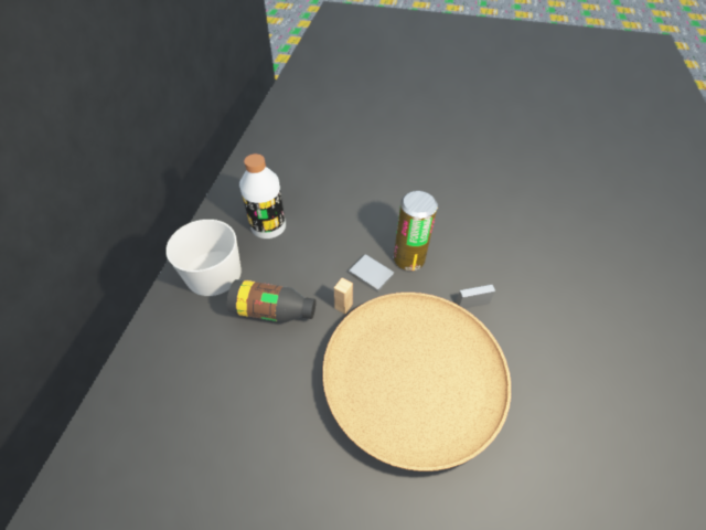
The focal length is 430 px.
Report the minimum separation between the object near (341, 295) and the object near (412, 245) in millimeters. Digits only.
104
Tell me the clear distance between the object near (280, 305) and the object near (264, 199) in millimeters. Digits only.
114
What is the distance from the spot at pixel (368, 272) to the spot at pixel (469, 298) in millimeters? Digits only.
162
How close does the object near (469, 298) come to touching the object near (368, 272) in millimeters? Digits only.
107
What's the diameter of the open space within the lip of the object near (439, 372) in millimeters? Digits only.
241
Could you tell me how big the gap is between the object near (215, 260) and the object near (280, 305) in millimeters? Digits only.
18
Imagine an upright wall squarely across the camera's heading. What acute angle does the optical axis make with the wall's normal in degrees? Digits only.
52
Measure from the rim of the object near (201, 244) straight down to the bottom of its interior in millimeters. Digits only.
68
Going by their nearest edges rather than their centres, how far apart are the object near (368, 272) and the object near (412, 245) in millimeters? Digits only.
16
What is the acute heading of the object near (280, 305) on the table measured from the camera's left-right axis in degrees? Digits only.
10
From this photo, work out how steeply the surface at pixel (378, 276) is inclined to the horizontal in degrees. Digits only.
1
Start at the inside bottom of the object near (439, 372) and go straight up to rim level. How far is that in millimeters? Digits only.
22
